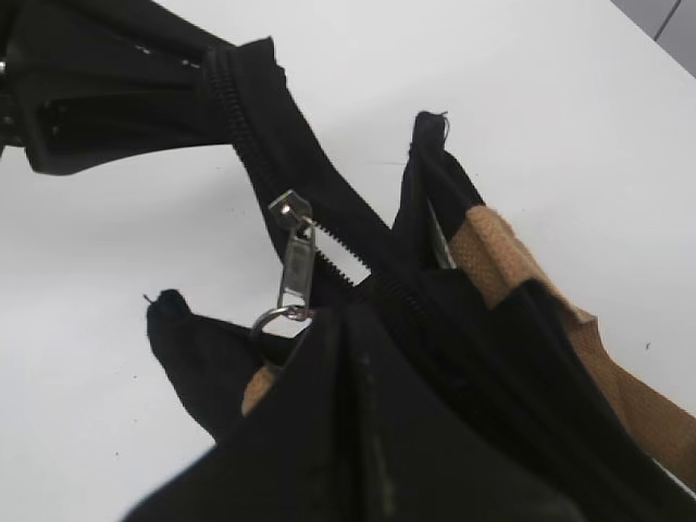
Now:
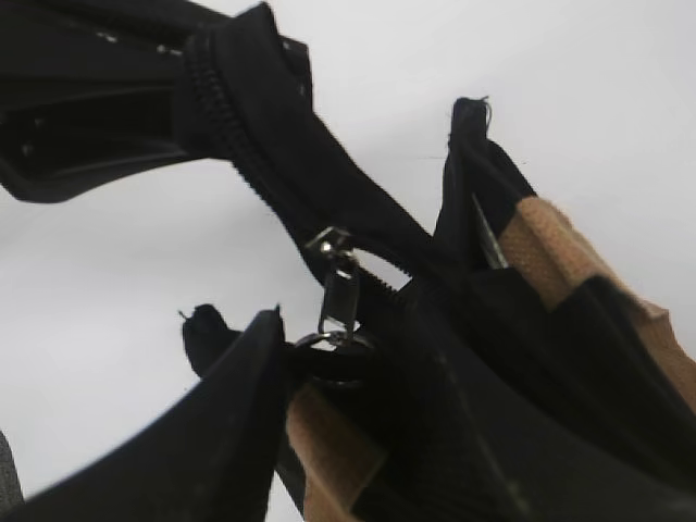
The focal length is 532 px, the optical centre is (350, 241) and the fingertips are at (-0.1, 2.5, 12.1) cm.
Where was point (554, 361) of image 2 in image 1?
[491, 353]
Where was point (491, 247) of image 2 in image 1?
[442, 249]
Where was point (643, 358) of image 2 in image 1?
[571, 359]
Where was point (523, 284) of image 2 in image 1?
[469, 284]
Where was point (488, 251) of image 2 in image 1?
[439, 253]
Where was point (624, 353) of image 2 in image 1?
[553, 349]
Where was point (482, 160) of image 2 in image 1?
[438, 169]
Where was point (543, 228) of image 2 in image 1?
[488, 234]
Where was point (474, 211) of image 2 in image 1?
[429, 215]
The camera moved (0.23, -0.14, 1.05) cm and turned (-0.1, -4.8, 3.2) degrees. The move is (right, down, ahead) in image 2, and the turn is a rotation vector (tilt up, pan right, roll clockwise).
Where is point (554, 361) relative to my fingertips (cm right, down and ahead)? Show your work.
Match in image 1: (491, 353)
Lens distortion: small
Corrected for the turn = (491, 353) rotated by (0.1, 4.8, -3.2) degrees = (546, 346)
Parallax in y = 346 - 361 = -15 px
Pixels from centre = 346 - 241 = 105 px
Depth = (focal length · move down - pixels from centre · move ahead) / parallax = (532 · (-0.14) - 105 · 1.05) / (-15) = (-74.48 - 110.25) / (-15) = -184.73 / (-15) = 12.3 cm
Right of the camera = (x - centre x) · depth / focal length = (554 - 350) · 12.3 / 532 = 4.7 cm
Down from the camera = (y - centre y) · depth / focal length = (361 - 241) · 12.3 / 532 = 2.8 cm
From the fingertips = (right, down, depth) - fingertips = (4.7, 2.8, 12.3) - (-0.1, 2.5, 12.1) = (4.8, 0.3, 0.2) cm
Between the fingers? maybe
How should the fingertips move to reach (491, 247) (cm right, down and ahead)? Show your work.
Match in image 1: (442, 249)
Lens distortion: small
Corrected for the turn = (442, 249) rotated by (0.1, 4.8, -3.2) degrees = (489, 242)
Parallax in y = 242 - 247 = -5 px, too small to triangulate
Depth by eye ≈ 16.5 cm
Right of the camera = (x - centre x) · depth / focal length = (491 - 350) · 16.5 / 532 = 4.4 cm
Down from the camera = (y - centre y) · depth / focal length = (247 - 241) · 16.5 / 532 = 0.2 cm
From the fingertips = (right, down, depth) - fingertips = (4.4, 0.2, 16.5) - (-0.1, 2.5, 12.1) = (4.5, -2.3, 4.4) cm
Between the fingers? no
